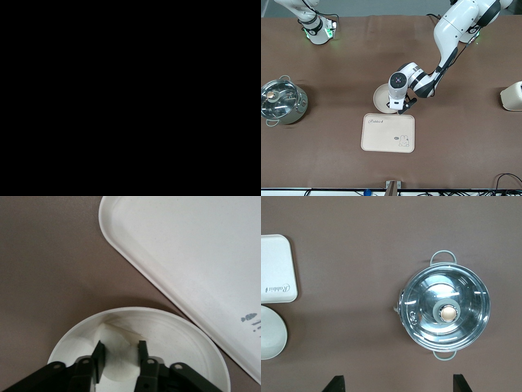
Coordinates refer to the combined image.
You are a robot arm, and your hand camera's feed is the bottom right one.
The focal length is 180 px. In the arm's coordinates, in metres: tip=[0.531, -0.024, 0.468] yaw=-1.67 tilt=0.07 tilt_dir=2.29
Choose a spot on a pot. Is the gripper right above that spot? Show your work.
Pot: pixel (444, 312)
Spot straight below the gripper: (412, 310)
Gap right in the picture: about 0.083 m
Gap up in the picture: about 0.006 m
Picture right, in the arm's axes = (cos(yaw), sin(yaw)) = (cos(-1.67), sin(-1.67)) = (-0.099, -0.995)
Picture up, in the arm's axes = (-sin(yaw), cos(yaw)) = (0.995, -0.099)
Move = gap right * picture right + gap up * picture up = 0.083 * (-0.099, -0.995) + 0.006 * (0.995, -0.099) = (-0.002, -0.083) m
New position = tip + move = (0.531, -0.024) + (-0.002, -0.083) = (0.529, -0.107) m
Length of the move = sqrt((-0.002)^2 + (-0.083)^2) = 0.083 m
Lined up (within 0.02 m)? 0.083 >= 0.02, so no
